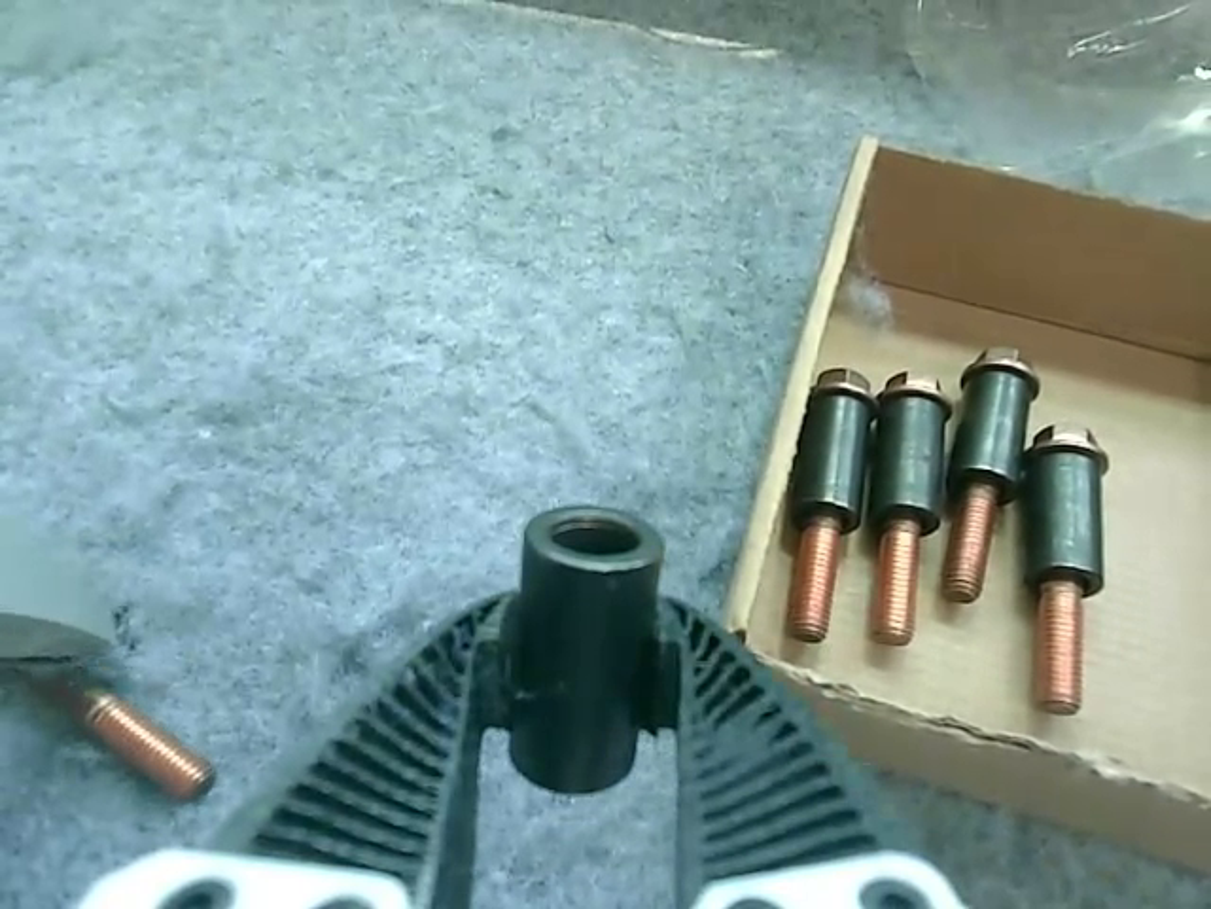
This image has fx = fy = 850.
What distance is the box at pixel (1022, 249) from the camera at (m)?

0.245

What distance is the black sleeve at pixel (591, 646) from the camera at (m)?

0.115

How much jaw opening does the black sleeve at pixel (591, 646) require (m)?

0.022

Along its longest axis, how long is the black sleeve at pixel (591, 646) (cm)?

4.0

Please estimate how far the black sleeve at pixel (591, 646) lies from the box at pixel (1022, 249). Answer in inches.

7.7

